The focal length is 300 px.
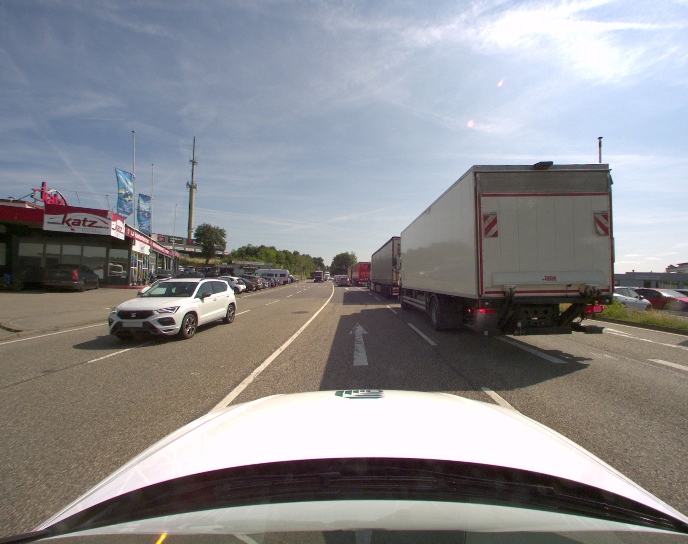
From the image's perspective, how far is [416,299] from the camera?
10671 millimetres

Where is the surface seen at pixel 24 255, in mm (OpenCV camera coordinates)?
(-21887, -1087, 21402)

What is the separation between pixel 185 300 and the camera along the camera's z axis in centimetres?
854

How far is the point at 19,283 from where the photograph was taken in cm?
1823

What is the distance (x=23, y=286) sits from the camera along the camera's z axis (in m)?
18.6

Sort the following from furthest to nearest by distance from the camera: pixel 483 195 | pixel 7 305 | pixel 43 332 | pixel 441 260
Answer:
1. pixel 7 305
2. pixel 43 332
3. pixel 441 260
4. pixel 483 195

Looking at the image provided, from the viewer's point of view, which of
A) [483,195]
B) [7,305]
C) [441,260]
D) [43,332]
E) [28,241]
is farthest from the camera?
[28,241]

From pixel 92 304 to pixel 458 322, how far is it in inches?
673

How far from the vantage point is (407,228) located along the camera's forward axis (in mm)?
12120

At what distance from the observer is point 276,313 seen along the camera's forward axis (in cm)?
1302

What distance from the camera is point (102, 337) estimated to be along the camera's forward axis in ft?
27.3

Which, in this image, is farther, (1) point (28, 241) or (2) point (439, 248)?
(1) point (28, 241)

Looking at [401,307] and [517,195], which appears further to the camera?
[401,307]

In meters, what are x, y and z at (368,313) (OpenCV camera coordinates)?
(1.08, 1.77, 12.59)

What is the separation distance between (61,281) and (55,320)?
10.7m

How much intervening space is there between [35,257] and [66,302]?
47.4 feet

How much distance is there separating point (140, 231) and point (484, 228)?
108 feet

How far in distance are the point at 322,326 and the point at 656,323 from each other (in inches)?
401

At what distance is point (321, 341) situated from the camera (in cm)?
707

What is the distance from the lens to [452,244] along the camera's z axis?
22.3 ft

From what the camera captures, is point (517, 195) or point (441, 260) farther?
point (441, 260)

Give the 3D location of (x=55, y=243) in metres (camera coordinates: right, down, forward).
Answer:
(-20.44, -1.97, 22.04)

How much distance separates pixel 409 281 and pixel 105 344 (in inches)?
384
